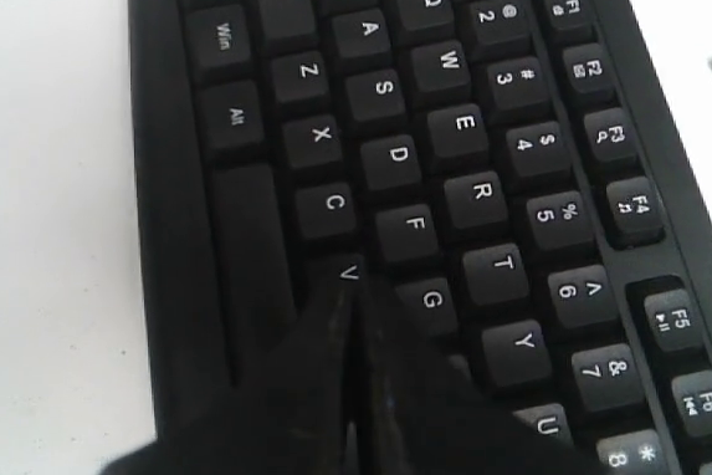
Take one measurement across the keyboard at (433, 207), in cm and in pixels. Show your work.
True size ≈ 14.7 cm
Endpoints: (138, 207), (703, 207)
Size in the image = 703 - 138 = 565 px
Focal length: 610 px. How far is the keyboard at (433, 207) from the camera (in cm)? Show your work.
Depth = focal length × true size / size in the image = 610 × 14.7 / 565 = 15.9 cm
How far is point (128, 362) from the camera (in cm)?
16.8
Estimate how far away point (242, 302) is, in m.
0.152
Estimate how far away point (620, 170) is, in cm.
15.9
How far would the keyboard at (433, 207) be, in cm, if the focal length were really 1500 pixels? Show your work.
Depth = focal length × true size / size in the image = 1500 × 14.7 / 565 = 39.0 cm
